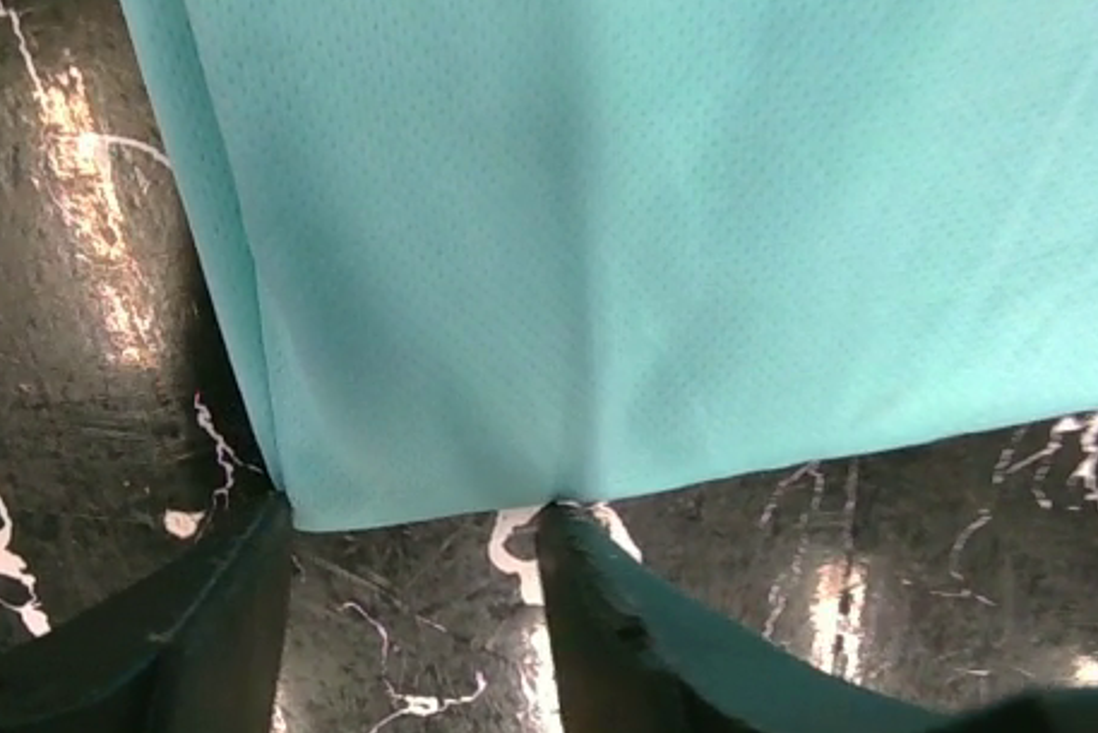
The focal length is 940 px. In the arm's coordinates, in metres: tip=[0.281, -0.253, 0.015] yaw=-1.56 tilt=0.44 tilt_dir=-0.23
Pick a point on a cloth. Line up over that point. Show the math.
Cloth: at (625, 159)
Where the gripper would land: (414, 516)
Offset right in the picture ≈ 0.028 m
Offset up in the picture ≈ 0.058 m
Picture right, in the arm's axes = (cos(yaw), sin(yaw)) = (cos(-1.56), sin(-1.56)) = (0.011, -1.000)
Picture up, in the arm's axes = (-sin(yaw), cos(yaw)) = (1.000, 0.011)
Move = offset right × picture right + offset up × picture up = 0.028 × (0.011, -1.000) + 0.058 × (1.000, 0.011) = (0.058, -0.027) m
New position = tip + move = (0.281, -0.253) + (0.058, -0.027) = (0.339, -0.280) m
Length of the move = √(0.058² + (-0.027)²) = 0.064 m
Lined up already (within 0.02 m)? 0.064 ≥ 0.02, so no
